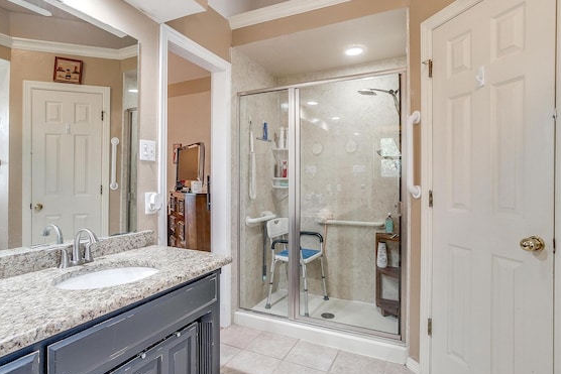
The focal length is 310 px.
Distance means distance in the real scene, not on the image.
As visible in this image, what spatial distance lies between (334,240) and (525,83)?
1.93m

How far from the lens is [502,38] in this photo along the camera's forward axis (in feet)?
5.04

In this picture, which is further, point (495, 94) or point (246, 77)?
point (246, 77)

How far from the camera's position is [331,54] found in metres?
2.84

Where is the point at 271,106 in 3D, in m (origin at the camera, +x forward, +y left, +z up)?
(2.77, 0.08, 0.73)

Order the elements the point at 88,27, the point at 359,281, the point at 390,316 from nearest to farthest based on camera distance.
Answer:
the point at 88,27, the point at 390,316, the point at 359,281

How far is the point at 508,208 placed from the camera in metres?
1.53

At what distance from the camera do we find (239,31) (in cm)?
263

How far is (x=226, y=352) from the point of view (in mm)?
2254

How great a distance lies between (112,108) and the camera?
1.54 metres

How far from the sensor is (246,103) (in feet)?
9.06

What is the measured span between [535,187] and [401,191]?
3.08 ft

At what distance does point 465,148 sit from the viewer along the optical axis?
68.1 inches

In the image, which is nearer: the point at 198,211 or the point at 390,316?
the point at 390,316

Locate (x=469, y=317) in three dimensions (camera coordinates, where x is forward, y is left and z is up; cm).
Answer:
(173, -101, -70)

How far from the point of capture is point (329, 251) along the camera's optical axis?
9.97 ft

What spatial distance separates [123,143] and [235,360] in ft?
5.34

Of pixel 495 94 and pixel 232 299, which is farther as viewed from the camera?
pixel 232 299

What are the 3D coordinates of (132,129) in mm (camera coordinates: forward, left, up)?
(1653, 816, 317)

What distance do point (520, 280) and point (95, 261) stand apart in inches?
76.4

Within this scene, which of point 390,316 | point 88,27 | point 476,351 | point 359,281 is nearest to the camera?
point 88,27

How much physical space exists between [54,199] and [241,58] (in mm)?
2010

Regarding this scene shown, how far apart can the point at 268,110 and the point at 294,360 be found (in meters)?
2.01
